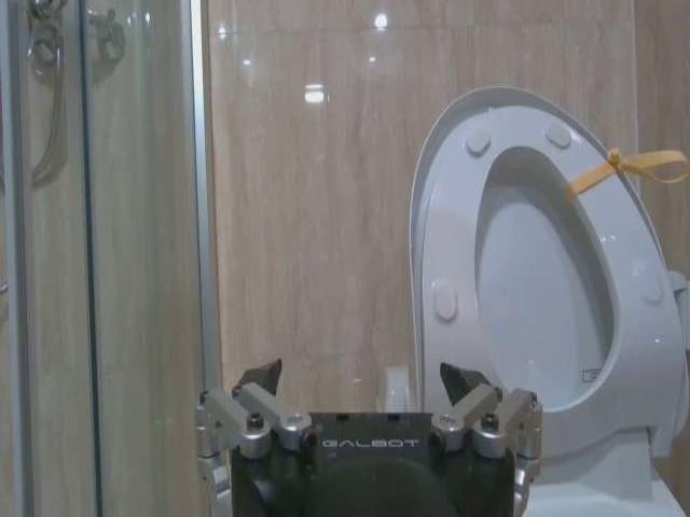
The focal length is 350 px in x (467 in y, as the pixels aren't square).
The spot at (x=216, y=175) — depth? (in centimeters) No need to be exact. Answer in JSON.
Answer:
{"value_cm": 80}
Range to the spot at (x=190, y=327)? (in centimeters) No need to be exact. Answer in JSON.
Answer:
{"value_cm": 69}
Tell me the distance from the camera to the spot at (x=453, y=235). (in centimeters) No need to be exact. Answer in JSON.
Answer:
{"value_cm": 52}
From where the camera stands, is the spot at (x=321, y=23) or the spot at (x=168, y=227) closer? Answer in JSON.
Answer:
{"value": "spot at (x=168, y=227)"}
